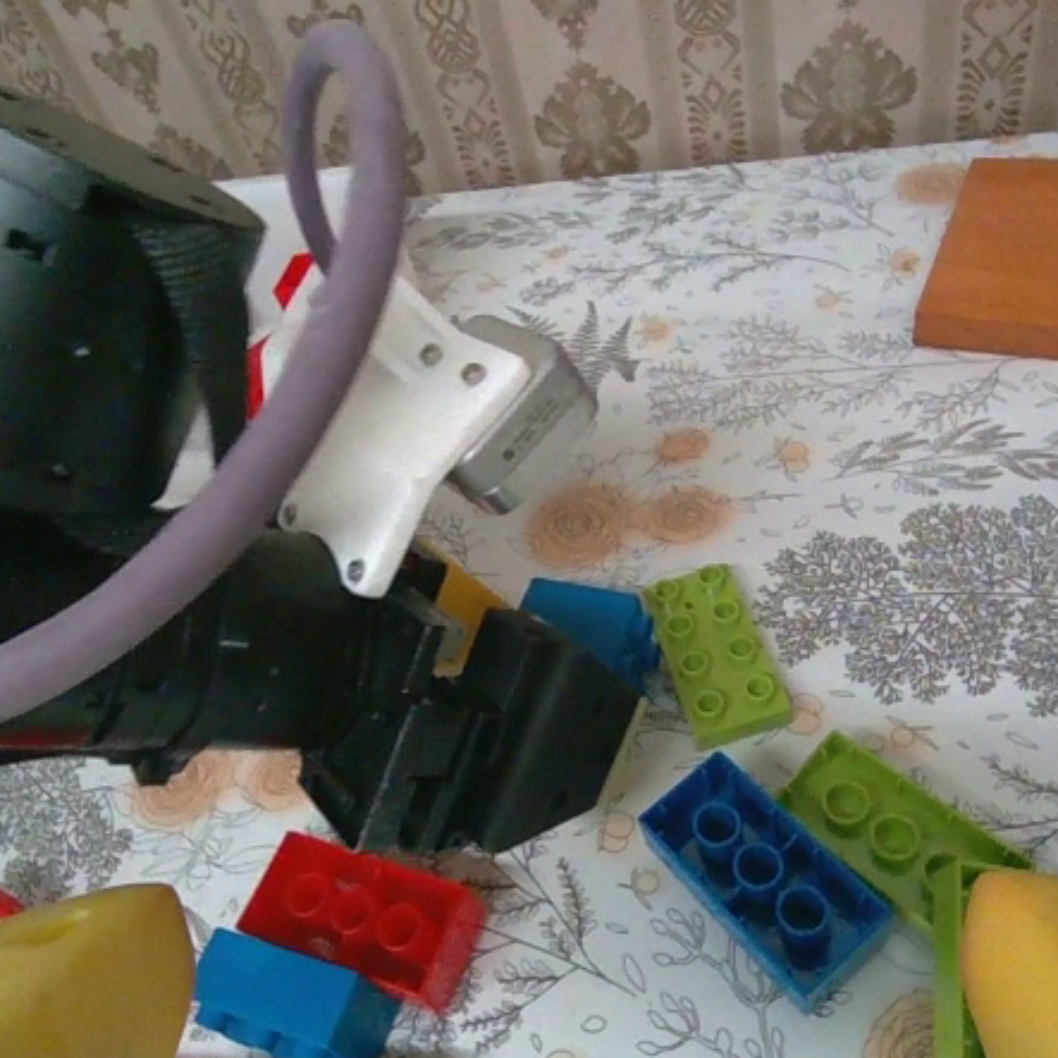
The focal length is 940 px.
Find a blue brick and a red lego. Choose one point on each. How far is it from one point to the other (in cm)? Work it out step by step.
Blue brick: at (810, 920), depth ≈ 24.2 cm
Red lego: at (402, 925), depth ≈ 26.1 cm
Offset in the image plane ≈ 11.0 cm
Depth offset = 26.1 - 24.2 = 1.9 cm
Straight-line distance = √(offset in the image plane² + depth offset²) = √(11.0² + 1.9²) = 11.2 cm
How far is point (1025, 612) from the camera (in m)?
0.300
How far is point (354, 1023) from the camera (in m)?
0.243
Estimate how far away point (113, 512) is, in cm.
16.7
